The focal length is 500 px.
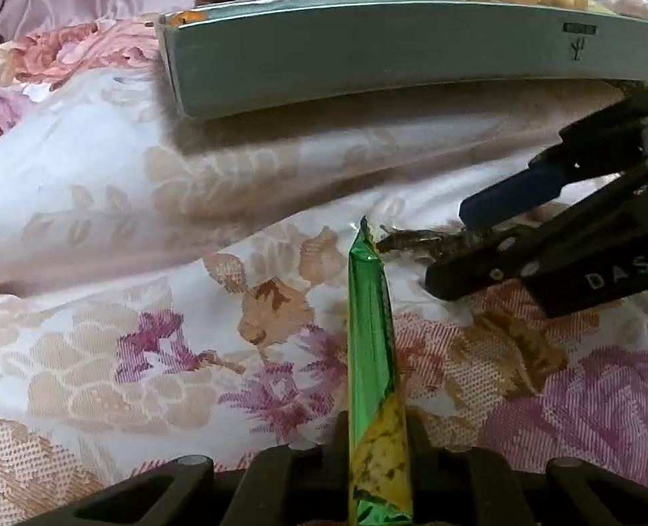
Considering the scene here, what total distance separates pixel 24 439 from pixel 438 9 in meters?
0.210

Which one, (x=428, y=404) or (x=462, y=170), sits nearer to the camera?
(x=428, y=404)

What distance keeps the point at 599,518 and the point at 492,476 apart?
0.024 metres

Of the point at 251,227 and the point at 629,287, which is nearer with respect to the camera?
the point at 629,287

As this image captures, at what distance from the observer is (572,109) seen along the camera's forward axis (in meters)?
0.269

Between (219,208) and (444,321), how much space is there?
105 mm

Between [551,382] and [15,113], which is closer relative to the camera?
[551,382]

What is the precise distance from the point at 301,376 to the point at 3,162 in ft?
0.515

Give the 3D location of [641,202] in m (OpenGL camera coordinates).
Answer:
(0.093, 0.020, -0.128)

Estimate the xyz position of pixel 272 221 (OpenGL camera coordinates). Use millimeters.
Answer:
(-23, 19, -224)

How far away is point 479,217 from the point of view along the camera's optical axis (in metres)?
0.227

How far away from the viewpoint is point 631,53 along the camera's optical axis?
0.700 feet

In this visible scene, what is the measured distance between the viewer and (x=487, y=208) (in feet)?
0.736

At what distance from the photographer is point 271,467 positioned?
93mm

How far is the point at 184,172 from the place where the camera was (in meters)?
0.194

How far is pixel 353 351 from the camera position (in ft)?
0.421

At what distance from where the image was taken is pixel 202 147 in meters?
0.196
